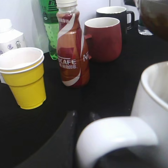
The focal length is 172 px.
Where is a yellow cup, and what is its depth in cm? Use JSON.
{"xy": [24, 78], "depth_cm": 24.1}
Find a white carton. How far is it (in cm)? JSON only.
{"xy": [3, 38], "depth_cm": 29.7}
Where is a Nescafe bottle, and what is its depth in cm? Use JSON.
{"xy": [71, 49], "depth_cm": 27.6}
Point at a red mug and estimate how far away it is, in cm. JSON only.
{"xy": [103, 38], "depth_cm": 35.3}
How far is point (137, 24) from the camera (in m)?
0.570
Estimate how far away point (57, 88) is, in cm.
31.5
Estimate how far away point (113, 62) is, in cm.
37.9
